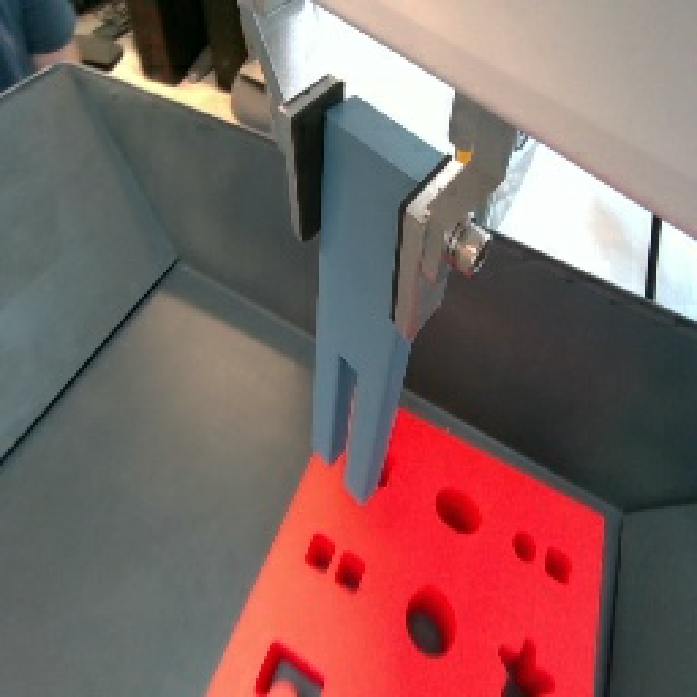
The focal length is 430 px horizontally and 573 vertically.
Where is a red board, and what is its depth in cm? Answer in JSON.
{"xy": [466, 573], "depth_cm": 31.1}
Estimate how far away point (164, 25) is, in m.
0.761
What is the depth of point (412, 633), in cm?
32.9
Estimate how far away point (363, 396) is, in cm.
17.7
